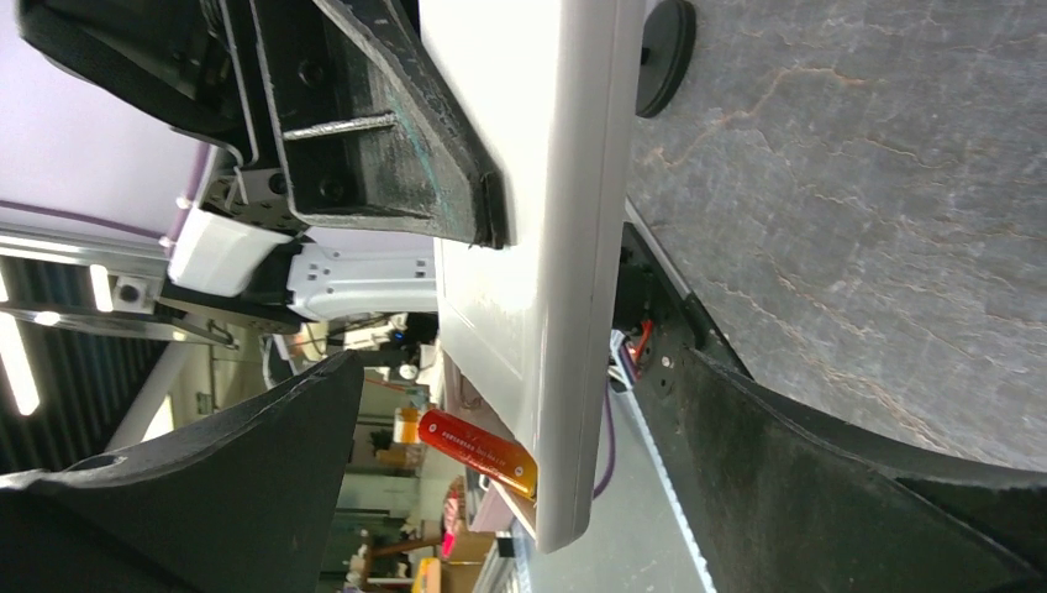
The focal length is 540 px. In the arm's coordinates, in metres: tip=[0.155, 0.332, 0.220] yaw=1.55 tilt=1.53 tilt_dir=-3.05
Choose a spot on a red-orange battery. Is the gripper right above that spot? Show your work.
Red-orange battery: at (477, 452)
Going straight down, the gripper lands at: (515, 359)
Error right in the image ≈ -0.003 m
Error up in the image ≈ -0.026 m
Image right, in the arm's axes = (cos(yaw), sin(yaw)) = (cos(1.55), sin(1.55)) = (0.021, 1.000)
Image up, in the arm's axes = (-sin(yaw), cos(yaw)) = (-1.000, 0.021)
Move = error right × image right + error up × image up = -0.003 × (0.021, 1.000) + (-0.026) × (-1.000, 0.021) = (0.026, -0.004) m
New position = tip + move = (0.155, 0.332) + (0.026, -0.004) = (0.181, 0.328) m
Length of the move = √(0.026² + (-0.004)²) = 0.026 m
Lined up (within 0.02 m)? 0.026 ≥ 0.02, so no
